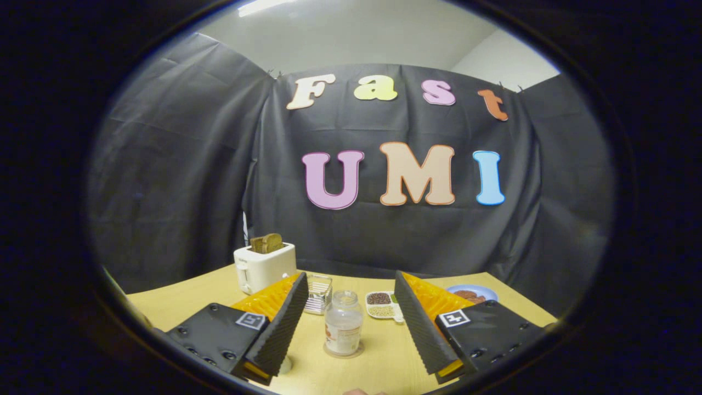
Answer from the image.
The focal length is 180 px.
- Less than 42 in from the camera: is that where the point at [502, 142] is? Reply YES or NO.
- YES
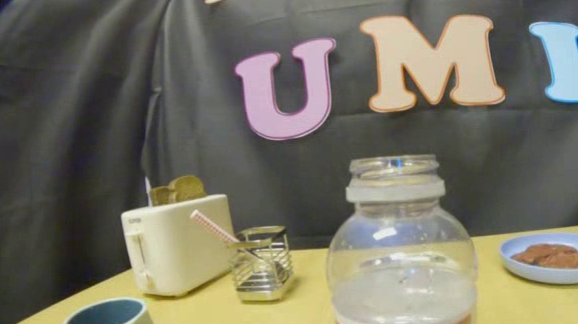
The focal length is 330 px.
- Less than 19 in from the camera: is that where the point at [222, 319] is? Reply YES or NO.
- YES
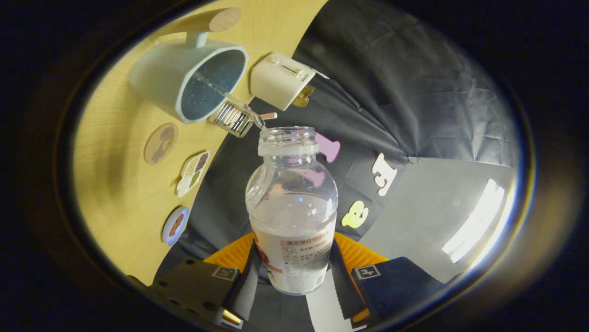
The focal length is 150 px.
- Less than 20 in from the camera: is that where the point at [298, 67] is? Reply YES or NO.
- YES
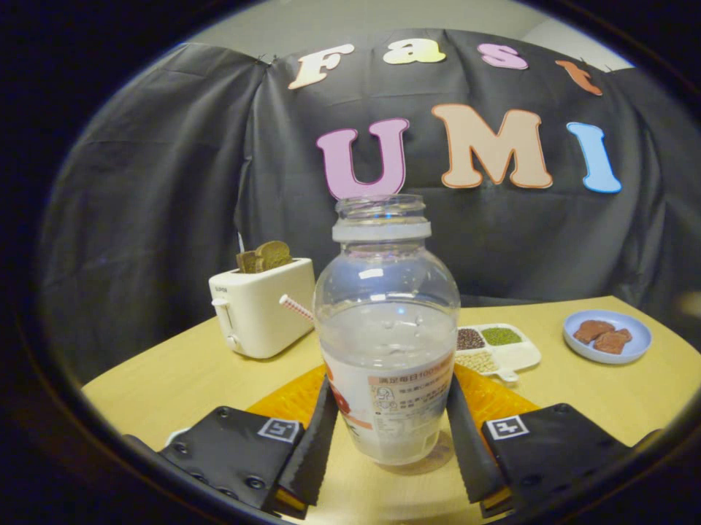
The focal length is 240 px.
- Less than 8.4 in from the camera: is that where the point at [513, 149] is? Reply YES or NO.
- NO
